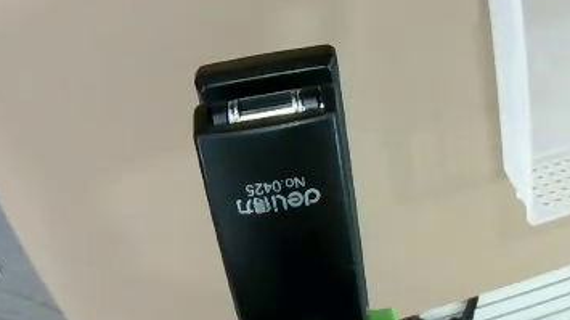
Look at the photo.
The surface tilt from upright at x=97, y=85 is 90°.
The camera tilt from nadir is 27°.
